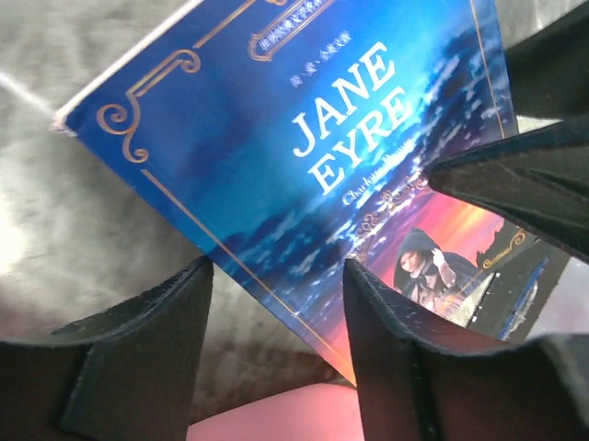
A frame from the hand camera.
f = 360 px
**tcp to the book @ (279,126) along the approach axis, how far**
0.019 meters

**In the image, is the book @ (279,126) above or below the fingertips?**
above

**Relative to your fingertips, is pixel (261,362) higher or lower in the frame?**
lower

